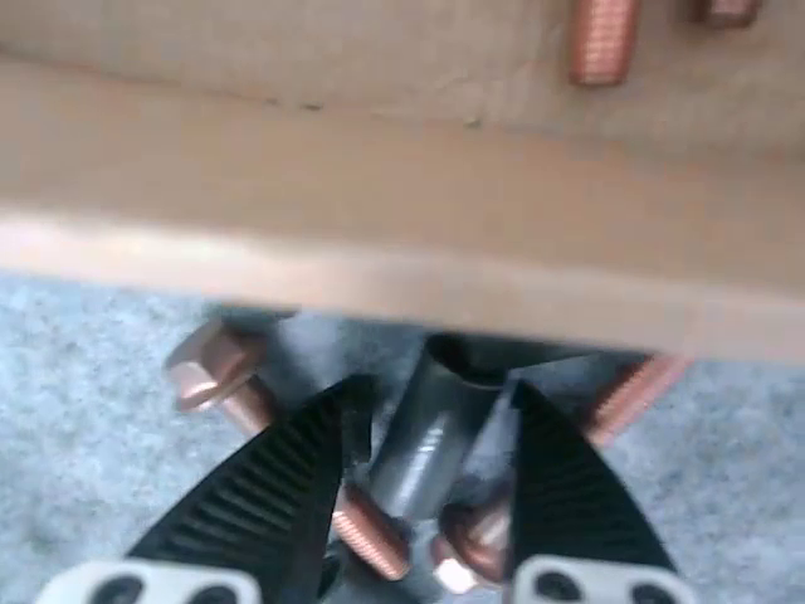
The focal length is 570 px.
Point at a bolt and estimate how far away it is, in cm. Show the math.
Position in the image: (210, 368)
Edges: (171, 354), (267, 389)
Size in pixels = √((267 − 171)² + (389 − 354)²) = 102 px
True size ≈ 1.9 cm
Depth = focal length × true size / size in pixels = 570 × 1.9 / 102 = 10.6 cm
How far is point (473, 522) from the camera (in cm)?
11.9
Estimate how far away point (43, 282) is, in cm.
10.6
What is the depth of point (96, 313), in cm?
10.8
